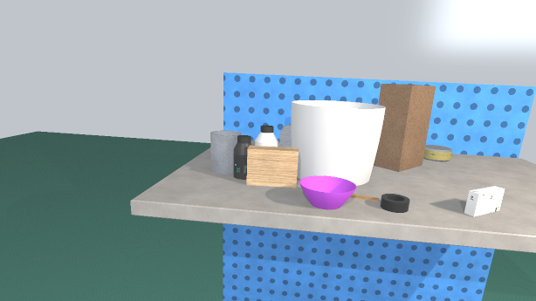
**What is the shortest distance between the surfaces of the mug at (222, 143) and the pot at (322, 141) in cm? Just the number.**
10.2

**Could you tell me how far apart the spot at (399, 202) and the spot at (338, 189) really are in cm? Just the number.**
11.4

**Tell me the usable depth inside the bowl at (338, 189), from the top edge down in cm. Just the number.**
3.5

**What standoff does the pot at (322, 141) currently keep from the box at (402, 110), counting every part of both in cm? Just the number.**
6.9

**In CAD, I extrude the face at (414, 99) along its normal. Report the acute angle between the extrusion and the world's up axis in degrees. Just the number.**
89

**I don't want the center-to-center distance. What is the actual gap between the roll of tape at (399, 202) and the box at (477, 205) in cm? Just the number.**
9.8

